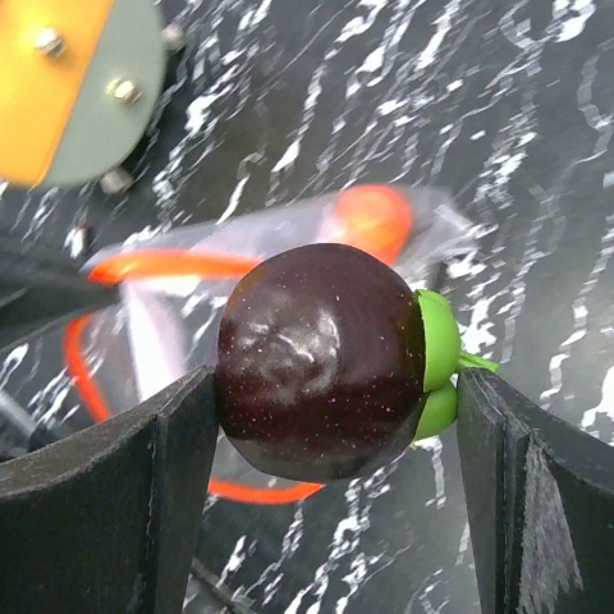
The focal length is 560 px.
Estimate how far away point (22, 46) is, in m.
0.422
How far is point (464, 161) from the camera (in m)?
0.421
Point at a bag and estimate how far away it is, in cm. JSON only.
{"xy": [214, 274], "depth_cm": 24.5}
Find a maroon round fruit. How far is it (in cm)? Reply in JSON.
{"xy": [320, 357], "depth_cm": 12.8}
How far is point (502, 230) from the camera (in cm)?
40.1
